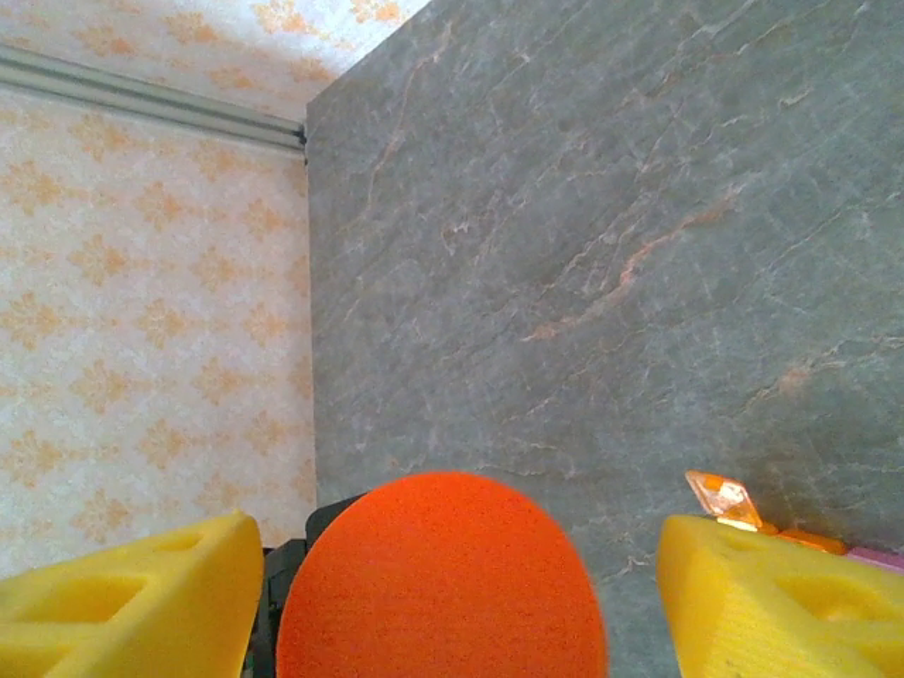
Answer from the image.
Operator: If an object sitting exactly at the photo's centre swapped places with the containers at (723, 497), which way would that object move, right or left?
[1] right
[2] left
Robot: 1
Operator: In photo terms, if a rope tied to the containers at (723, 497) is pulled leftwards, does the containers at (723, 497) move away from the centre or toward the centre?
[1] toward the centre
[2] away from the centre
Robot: 1
